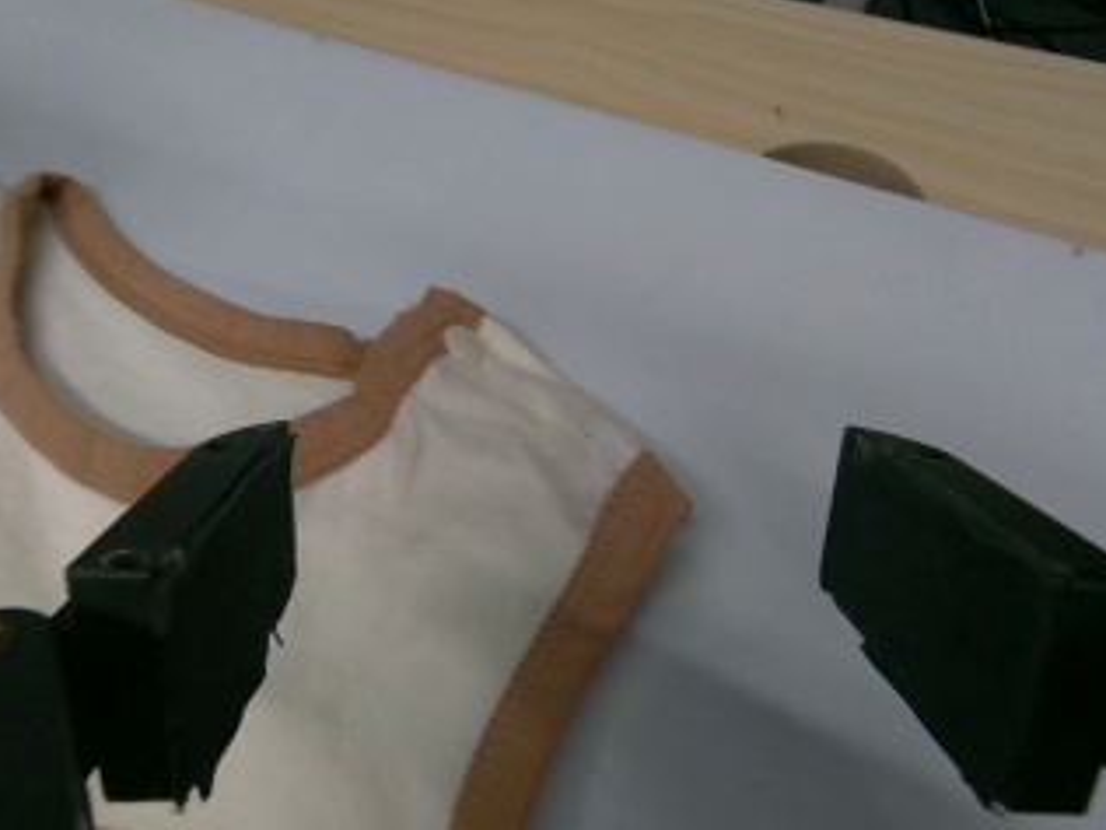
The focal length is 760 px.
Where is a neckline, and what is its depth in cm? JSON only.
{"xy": [106, 464], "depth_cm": 15.2}
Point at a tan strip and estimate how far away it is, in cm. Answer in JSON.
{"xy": [642, 513], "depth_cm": 13.3}
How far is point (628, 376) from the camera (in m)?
0.16
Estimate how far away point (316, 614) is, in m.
0.14
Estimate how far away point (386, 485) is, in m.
0.15
